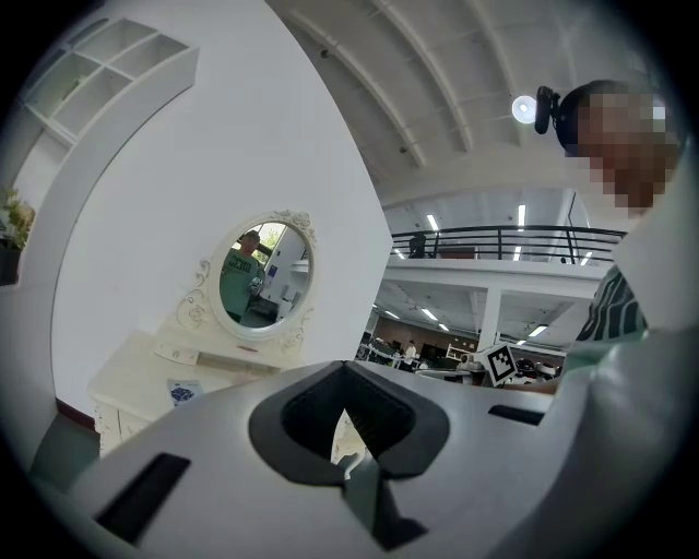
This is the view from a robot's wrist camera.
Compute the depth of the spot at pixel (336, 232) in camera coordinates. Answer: 1.08 m.
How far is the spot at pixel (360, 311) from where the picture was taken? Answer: 1.35 m.
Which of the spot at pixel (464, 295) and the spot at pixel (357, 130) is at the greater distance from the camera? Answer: The spot at pixel (357, 130).
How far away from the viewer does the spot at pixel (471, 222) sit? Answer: 4.11 m.
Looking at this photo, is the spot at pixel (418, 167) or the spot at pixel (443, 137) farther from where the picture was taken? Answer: The spot at pixel (418, 167).
